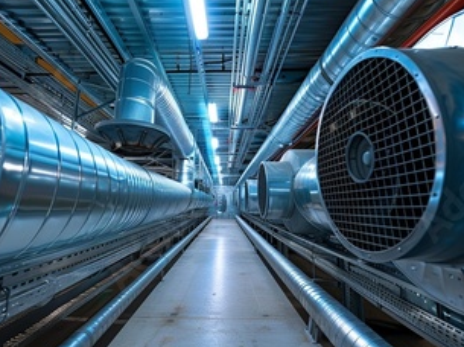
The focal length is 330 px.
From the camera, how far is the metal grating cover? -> 1.52 m.
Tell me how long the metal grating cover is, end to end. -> 0.90 m.
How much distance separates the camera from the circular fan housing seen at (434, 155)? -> 1.25 m.
